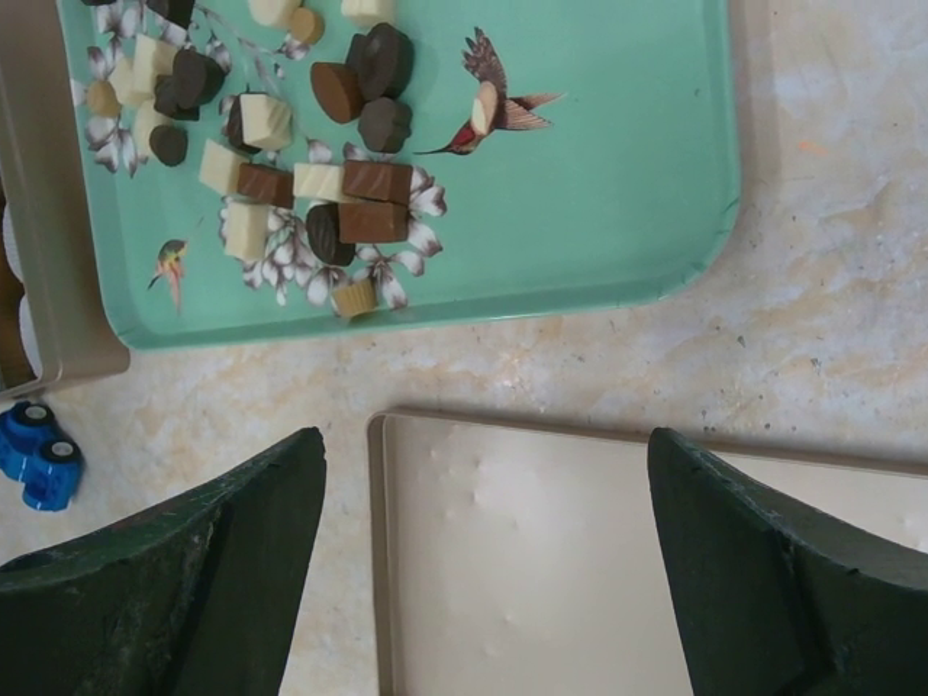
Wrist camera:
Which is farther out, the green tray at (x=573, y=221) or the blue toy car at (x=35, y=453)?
blue toy car
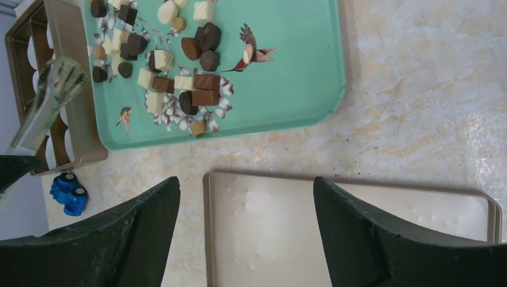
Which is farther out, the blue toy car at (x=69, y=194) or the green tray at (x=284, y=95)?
blue toy car
